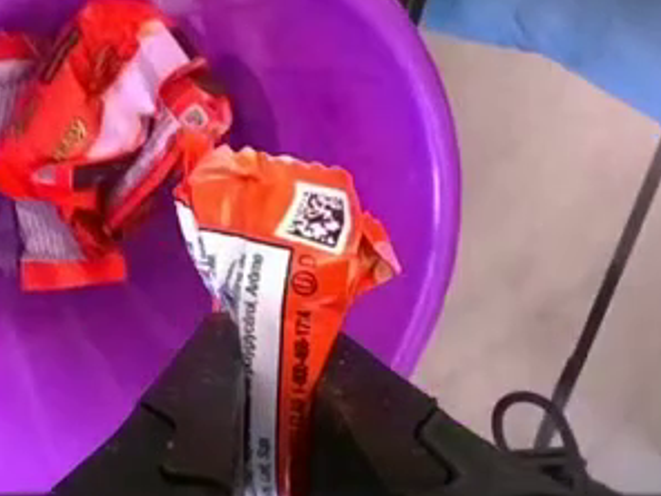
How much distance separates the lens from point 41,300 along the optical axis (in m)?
0.238

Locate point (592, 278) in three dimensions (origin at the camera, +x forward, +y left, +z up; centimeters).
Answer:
(206.3, -67.8, -7.7)

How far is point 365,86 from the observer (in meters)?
0.194

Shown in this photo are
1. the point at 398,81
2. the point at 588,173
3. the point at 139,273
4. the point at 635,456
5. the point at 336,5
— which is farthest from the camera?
the point at 635,456

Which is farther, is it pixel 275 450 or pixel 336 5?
pixel 336 5

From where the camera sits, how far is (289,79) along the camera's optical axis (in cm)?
20.3

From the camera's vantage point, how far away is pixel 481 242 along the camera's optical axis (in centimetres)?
174.5

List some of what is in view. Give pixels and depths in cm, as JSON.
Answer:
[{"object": "orange candy", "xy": [278, 296], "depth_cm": 8.8}]

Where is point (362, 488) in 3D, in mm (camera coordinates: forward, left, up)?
(72, -3, -23)

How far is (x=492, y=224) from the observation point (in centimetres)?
174.2

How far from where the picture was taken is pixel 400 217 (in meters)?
0.214

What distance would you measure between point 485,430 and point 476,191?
71.3cm

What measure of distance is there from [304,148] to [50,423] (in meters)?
0.114

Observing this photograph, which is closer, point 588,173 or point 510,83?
point 510,83

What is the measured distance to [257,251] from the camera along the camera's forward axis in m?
0.088

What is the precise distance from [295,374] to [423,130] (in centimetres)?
11.9

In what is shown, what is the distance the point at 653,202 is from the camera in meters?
2.080
